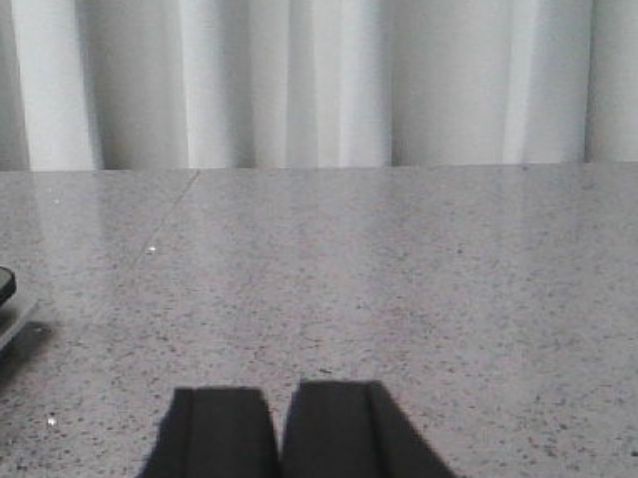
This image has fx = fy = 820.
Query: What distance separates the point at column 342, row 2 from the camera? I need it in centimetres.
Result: 69.0 centimetres
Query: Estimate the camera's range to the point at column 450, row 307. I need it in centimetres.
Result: 44.3 centimetres
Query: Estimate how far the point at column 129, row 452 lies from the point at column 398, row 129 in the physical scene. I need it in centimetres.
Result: 48.5 centimetres
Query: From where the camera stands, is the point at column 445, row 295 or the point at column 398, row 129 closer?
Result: the point at column 445, row 295
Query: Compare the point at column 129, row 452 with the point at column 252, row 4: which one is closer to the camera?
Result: the point at column 129, row 452
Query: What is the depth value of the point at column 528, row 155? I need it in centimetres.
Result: 72.6 centimetres
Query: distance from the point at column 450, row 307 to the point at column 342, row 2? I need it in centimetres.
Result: 34.4 centimetres
